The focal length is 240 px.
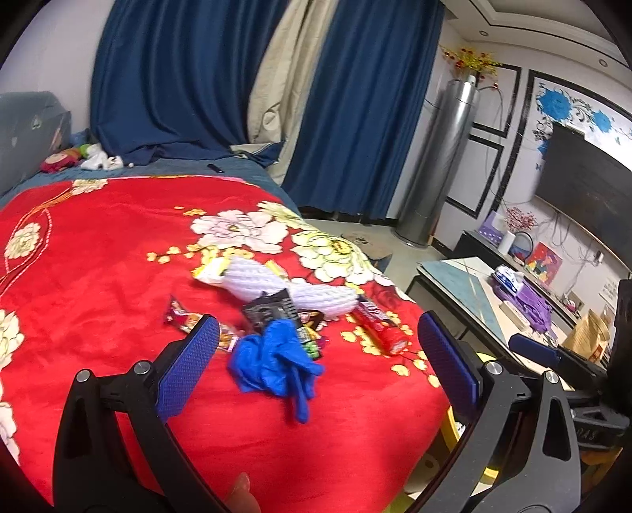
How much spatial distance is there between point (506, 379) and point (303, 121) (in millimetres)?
1917

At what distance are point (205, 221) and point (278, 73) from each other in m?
1.402

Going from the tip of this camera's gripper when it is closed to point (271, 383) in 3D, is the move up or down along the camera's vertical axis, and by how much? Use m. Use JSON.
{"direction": "down", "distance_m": 0.066}

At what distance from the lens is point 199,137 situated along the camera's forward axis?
4.439ft

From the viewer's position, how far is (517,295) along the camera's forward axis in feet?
2.652

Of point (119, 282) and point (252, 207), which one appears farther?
point (252, 207)

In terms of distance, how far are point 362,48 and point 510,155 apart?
164.4 cm

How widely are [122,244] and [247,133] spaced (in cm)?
144.1

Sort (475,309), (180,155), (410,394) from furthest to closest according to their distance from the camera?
1. (180,155)
2. (475,309)
3. (410,394)

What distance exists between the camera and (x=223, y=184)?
1.834 ft

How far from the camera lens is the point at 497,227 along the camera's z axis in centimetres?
176.3

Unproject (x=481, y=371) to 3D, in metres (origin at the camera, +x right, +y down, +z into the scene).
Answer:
(0.059, 0.043, 0.064)

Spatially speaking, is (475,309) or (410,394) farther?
(475,309)

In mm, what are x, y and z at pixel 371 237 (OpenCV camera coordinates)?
(366, -89, 1569)

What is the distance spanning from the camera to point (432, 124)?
81.54 inches

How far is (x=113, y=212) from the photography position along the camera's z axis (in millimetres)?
320

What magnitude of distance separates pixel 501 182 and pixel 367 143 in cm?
135.8

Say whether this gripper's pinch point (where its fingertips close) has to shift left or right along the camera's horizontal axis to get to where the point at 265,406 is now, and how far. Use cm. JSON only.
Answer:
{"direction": "left", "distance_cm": 4.0}

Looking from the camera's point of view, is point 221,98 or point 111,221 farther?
point 221,98

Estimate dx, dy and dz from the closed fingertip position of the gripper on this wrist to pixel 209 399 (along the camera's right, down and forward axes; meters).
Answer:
(-0.084, 0.082, 0.023)

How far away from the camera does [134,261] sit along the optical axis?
244 mm

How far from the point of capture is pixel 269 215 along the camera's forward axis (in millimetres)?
471

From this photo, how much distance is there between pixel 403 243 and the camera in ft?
7.582

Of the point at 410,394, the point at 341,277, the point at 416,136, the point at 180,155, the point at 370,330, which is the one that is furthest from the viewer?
the point at 416,136

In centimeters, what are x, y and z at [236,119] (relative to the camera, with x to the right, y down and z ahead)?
(-52.5, -87.3, 138.3)

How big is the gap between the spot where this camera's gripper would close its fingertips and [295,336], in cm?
7.7

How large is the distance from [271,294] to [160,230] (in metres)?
0.233
